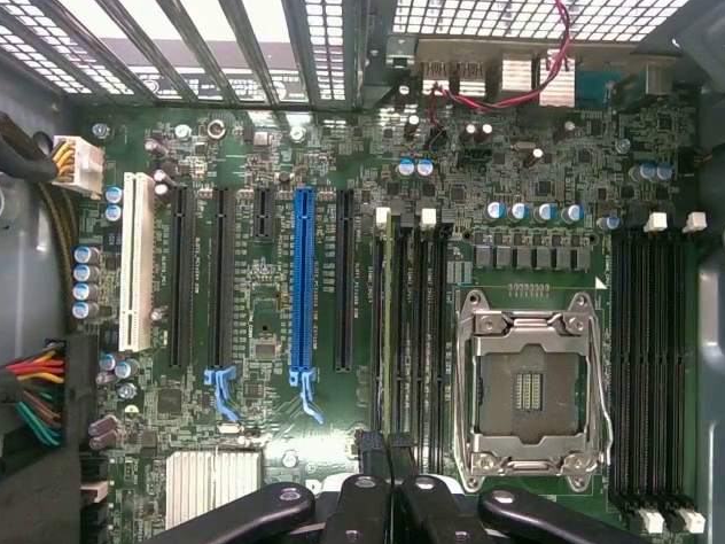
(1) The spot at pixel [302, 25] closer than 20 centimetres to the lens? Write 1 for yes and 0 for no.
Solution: 1
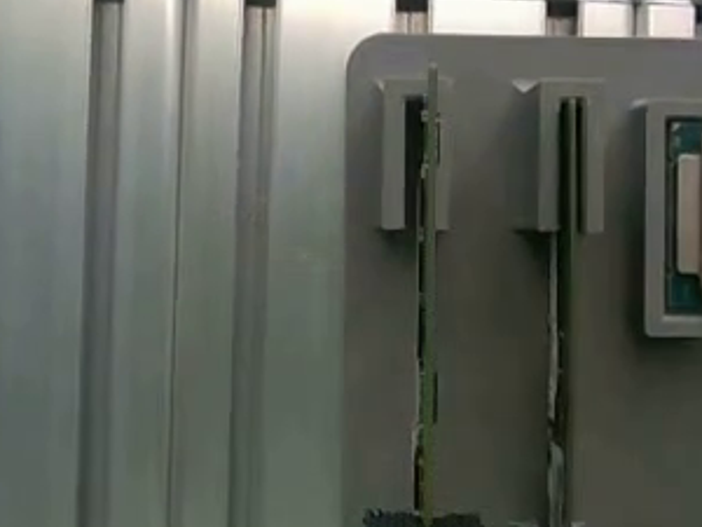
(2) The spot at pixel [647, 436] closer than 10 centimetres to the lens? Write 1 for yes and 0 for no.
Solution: 0
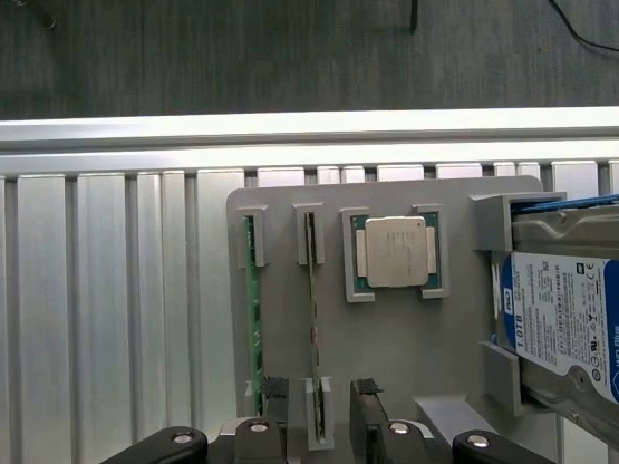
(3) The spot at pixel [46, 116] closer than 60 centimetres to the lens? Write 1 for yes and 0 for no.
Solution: 0
